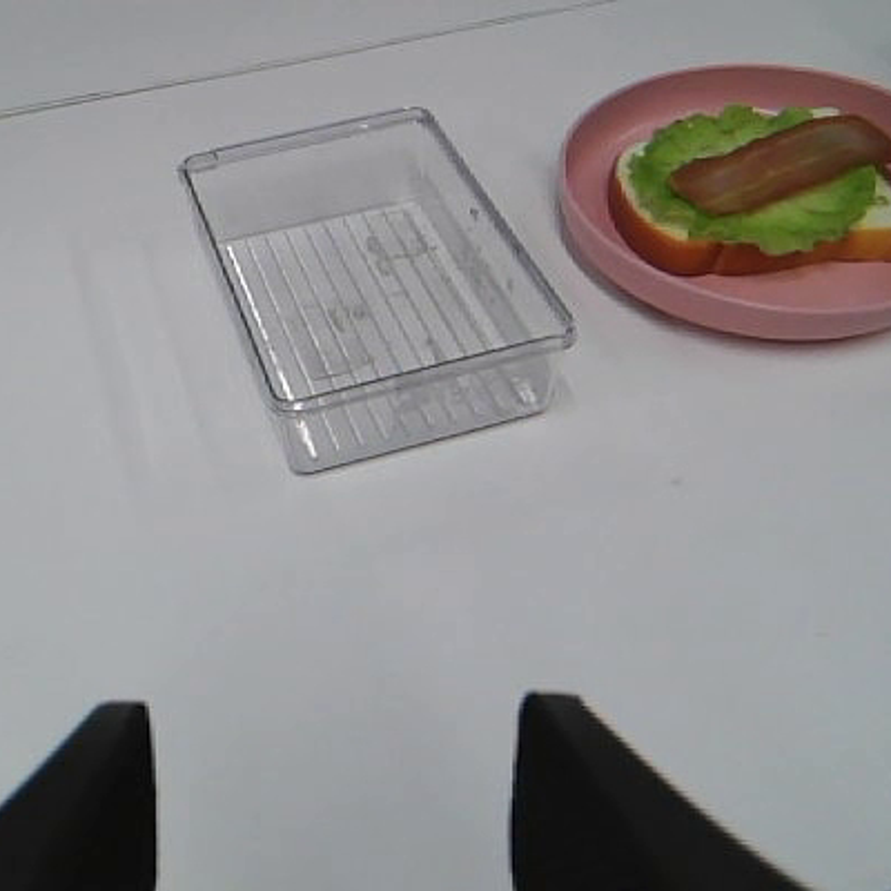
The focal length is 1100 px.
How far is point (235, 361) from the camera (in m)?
0.526
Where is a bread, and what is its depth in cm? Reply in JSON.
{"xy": [889, 232], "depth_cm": 53.0}
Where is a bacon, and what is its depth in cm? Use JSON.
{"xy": [800, 157], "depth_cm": 54.9}
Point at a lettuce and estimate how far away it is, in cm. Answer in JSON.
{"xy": [818, 212], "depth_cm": 53.6}
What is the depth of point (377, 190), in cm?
59.5
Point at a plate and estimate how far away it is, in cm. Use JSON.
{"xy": [814, 301], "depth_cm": 52.6}
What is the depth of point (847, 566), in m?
0.432
